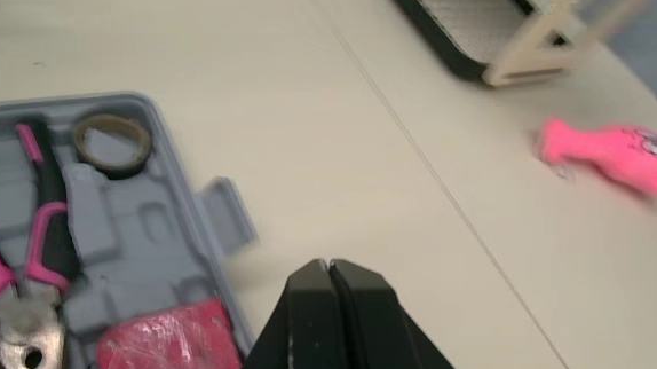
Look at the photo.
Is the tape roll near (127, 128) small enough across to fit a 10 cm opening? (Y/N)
Y
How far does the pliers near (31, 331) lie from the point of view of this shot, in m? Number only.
0.190
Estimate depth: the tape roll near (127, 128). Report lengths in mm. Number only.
258
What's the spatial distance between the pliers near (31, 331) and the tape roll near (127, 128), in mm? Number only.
125
